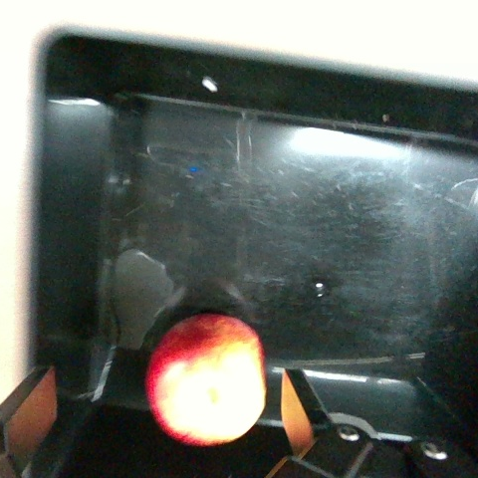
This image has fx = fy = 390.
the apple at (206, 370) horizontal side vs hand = Right.
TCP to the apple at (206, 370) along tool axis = 1.7 inches.
